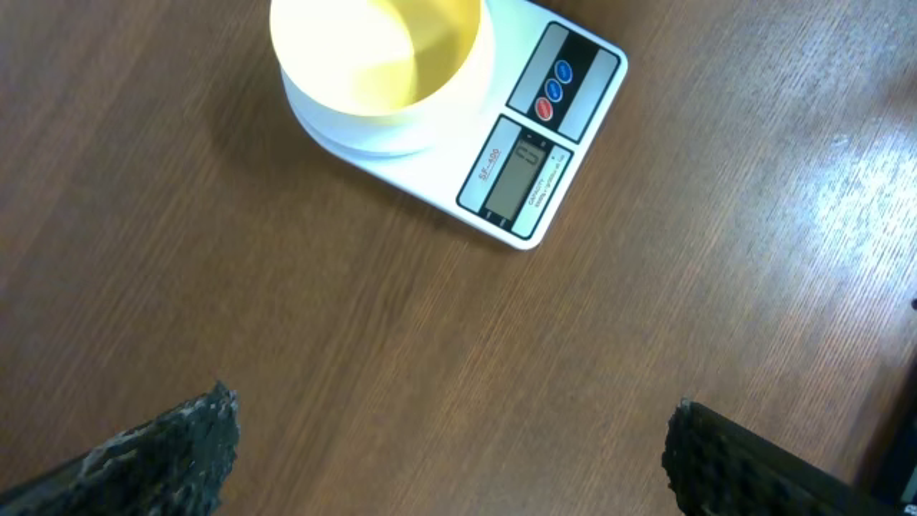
does the gripper's pointing line pass within 2 centimeters of the display at <523, 165>
(Y/N) Answer: N
What's the straight-line gap from fingertip to the scale at <495, 172>? [cm] Answer: Measured at the fingertips, my distance to the scale at <495, 172> is 23.2 centimeters.
Going 17 centimeters along the direction the fingers point: short of the display at <523, 165> still? (Y/N) Answer: Y
